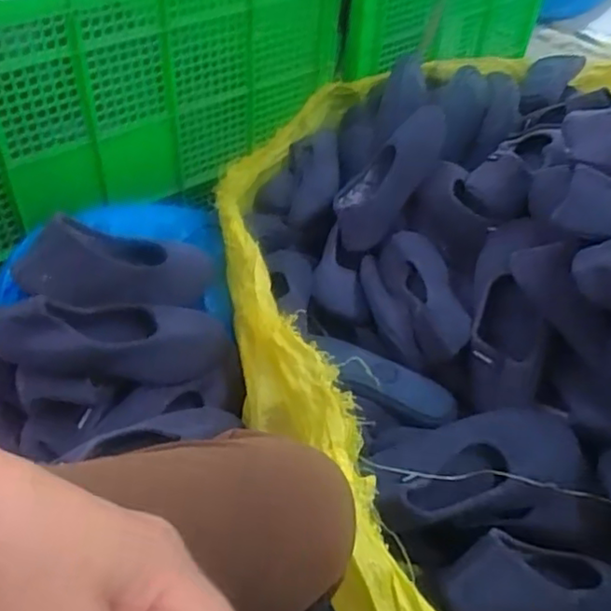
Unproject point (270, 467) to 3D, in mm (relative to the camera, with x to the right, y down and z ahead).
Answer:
(-23, 104, 414)

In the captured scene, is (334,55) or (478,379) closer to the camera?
(478,379)

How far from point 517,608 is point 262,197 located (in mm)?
848

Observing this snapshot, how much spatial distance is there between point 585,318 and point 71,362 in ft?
1.822

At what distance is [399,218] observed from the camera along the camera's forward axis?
0.991 m

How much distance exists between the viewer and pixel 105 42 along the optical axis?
0.934m

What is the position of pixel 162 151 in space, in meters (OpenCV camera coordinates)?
(-0.252, -0.271, 1.105)

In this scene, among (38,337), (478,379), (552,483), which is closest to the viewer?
(38,337)

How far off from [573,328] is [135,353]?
0.483m

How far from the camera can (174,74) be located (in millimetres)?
1033

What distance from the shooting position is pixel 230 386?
72.9cm

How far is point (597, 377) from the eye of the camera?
2.405ft

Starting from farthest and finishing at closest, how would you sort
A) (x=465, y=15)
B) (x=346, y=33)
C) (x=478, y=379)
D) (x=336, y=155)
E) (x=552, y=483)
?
1. (x=465, y=15)
2. (x=346, y=33)
3. (x=336, y=155)
4. (x=478, y=379)
5. (x=552, y=483)

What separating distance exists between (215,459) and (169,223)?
0.634 meters

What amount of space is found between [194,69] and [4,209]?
38.4cm

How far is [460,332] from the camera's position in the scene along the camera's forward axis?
2.525ft

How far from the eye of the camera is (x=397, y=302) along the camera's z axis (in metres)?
0.872

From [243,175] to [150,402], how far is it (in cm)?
54.1

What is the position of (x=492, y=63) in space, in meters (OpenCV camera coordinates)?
(0.389, -0.503, 1.333)

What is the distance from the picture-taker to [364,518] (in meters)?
0.517

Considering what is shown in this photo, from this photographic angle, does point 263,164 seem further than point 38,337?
Yes

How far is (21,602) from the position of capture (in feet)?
0.654
